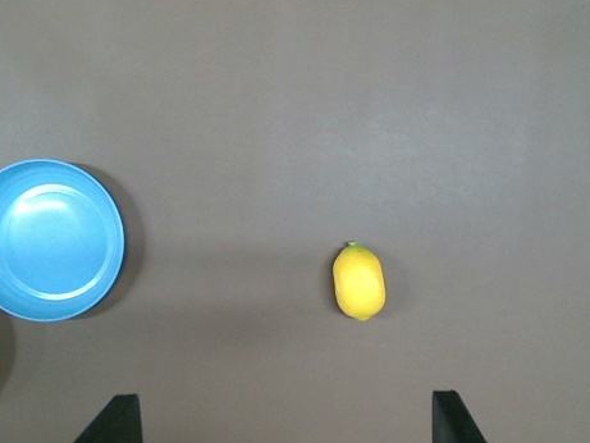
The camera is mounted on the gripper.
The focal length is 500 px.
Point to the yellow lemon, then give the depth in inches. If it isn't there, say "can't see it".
(360, 281), 22.1 inches
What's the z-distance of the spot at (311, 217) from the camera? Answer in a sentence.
It's 24.2 inches away.
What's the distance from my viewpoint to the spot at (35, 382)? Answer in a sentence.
It's roughly 25.4 inches from the lens.
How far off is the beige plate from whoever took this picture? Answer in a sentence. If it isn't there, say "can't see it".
can't see it
